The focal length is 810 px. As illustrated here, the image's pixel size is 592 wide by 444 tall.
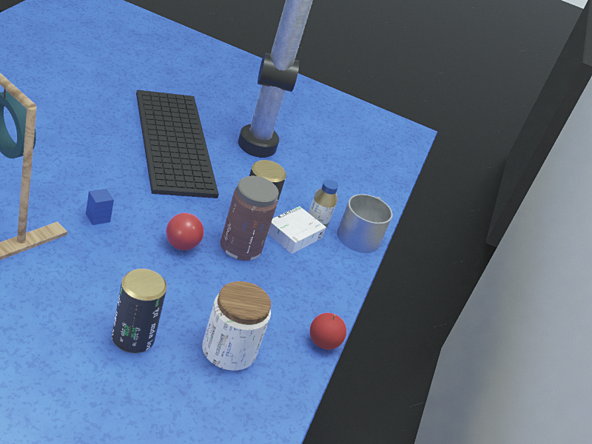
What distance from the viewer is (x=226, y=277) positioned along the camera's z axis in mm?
1419

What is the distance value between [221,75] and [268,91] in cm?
35.0

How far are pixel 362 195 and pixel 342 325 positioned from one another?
1.158 feet

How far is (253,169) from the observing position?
148.3 cm

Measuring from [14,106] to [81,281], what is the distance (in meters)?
0.298

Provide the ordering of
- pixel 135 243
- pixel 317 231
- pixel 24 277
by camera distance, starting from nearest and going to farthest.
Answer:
pixel 24 277
pixel 135 243
pixel 317 231

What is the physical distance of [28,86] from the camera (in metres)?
1.712

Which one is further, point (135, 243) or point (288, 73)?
point (288, 73)

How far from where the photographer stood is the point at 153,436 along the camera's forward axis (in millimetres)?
1125

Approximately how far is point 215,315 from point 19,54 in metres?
0.929

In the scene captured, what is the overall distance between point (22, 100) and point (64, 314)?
0.332m

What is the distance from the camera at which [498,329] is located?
1632 millimetres

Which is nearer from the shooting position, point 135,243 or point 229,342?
point 229,342

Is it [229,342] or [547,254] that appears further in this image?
[547,254]

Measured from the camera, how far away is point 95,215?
1.418 metres

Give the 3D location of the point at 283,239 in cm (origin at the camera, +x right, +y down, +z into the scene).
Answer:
(-2.3, 3.3, 151.6)

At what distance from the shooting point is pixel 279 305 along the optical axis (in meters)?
1.397

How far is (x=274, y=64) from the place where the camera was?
5.316 feet

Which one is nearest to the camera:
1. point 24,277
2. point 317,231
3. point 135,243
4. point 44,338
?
point 44,338

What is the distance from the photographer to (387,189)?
1.775 metres

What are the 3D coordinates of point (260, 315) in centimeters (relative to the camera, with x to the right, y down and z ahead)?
(-5.3, 13.8, 119.6)

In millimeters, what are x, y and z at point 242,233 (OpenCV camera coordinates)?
(-94, 20, 1419)

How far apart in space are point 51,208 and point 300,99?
76.1cm
